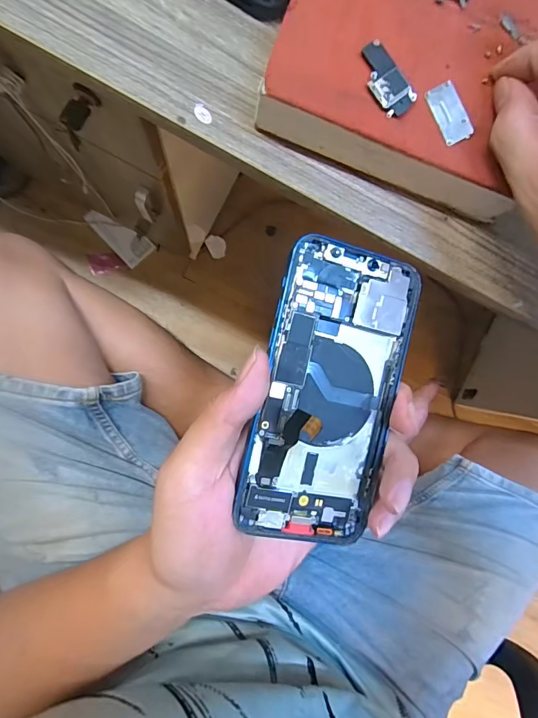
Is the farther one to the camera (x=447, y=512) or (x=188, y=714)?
(x=447, y=512)

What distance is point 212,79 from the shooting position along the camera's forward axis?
0.255m

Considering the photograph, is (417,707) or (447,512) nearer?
(417,707)

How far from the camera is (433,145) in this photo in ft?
0.748

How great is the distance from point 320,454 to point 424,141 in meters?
0.175

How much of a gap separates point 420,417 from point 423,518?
0.427 ft

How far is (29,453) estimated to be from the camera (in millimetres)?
348

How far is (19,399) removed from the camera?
0.342 metres

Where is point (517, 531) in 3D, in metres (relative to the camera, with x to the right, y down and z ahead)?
(0.275, 0.191, 0.469)

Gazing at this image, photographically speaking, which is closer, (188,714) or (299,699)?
(188,714)

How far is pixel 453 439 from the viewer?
633 millimetres

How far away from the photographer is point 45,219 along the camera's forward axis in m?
0.966

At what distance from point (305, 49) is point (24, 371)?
30.3 cm

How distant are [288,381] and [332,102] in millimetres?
149

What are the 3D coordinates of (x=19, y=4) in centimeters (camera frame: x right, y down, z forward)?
(-14.2, -20.1, 24.1)

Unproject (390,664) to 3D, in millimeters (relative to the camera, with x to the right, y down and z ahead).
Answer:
(116, 293, 406)

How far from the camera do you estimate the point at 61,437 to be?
0.357m

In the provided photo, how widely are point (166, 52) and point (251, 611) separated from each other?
0.419 m

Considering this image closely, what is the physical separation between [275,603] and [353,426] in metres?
0.243

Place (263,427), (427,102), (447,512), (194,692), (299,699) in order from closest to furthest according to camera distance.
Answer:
(263,427)
(427,102)
(194,692)
(299,699)
(447,512)

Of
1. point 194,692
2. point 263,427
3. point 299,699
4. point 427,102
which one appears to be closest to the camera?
point 263,427

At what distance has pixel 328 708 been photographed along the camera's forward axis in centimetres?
28.8

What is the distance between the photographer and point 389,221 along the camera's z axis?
0.872 ft
